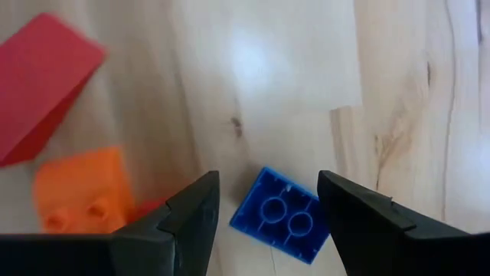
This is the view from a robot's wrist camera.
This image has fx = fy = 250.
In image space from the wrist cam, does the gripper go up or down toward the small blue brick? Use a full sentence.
For pointing at the small blue brick, the required shift in the wrist image is down.
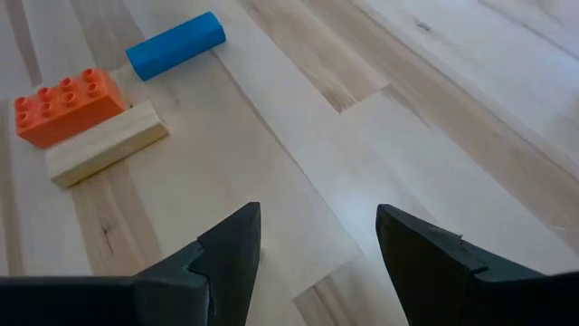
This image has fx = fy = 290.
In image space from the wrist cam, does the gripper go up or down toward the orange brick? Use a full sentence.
For pointing at the orange brick, the required shift in the wrist image is up.
